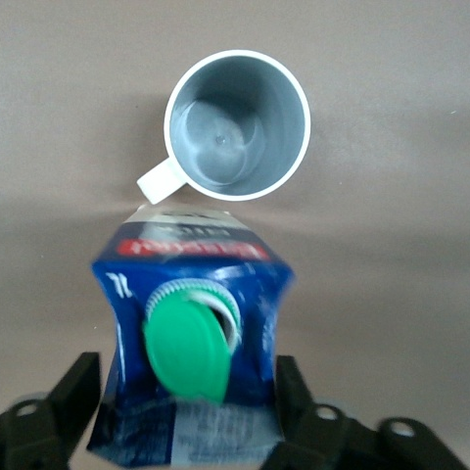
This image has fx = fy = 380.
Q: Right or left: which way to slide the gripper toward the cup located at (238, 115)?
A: Right.
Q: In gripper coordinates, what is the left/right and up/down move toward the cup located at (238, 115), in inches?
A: Right by 1 in / up by 6 in.
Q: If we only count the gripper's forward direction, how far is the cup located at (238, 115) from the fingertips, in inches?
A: 6 in.
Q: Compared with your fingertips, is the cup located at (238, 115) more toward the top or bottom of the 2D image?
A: Top.
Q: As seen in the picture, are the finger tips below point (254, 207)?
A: Yes.
